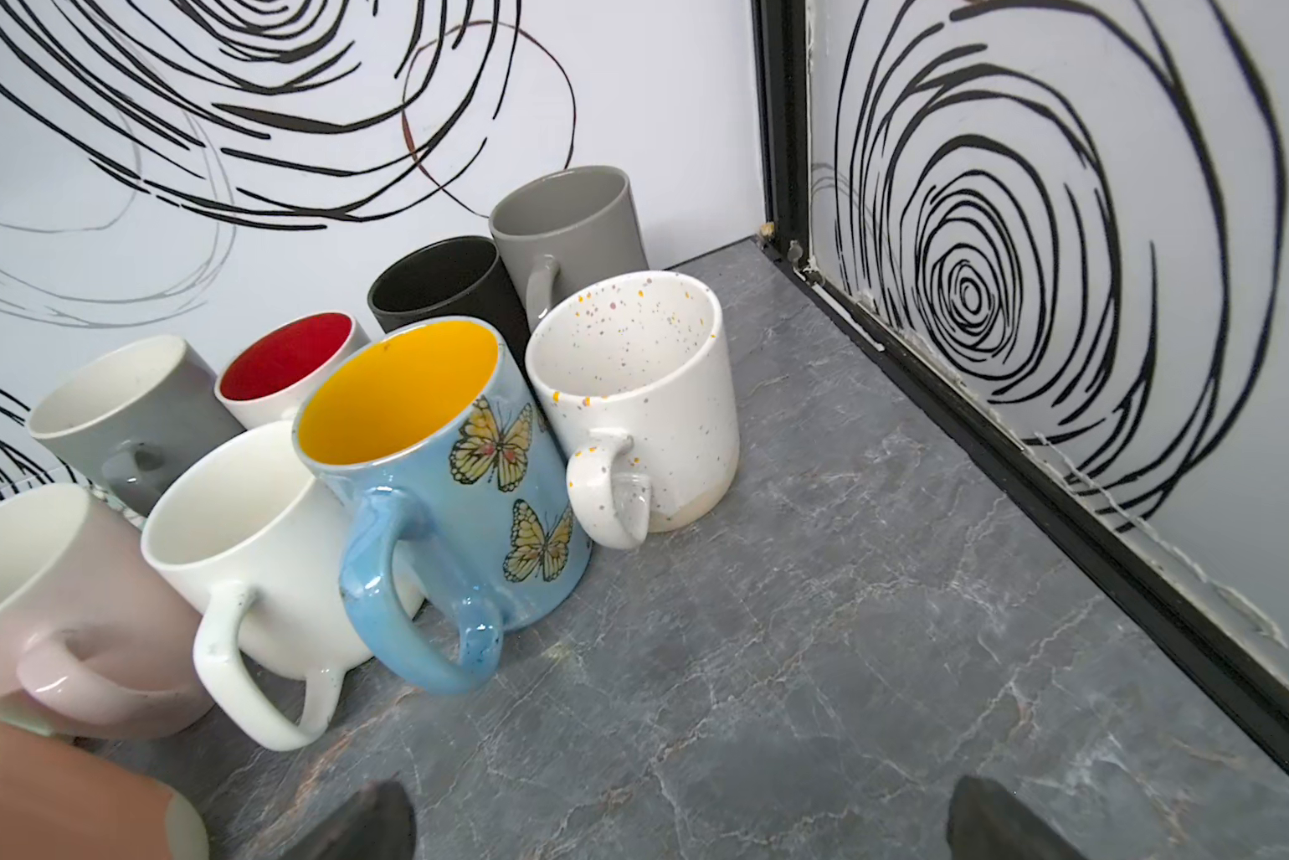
**Any idea how wide the white speckled mug is?
A: 237 mm B: 412 mm C: 79 mm D: 137 mm**
C

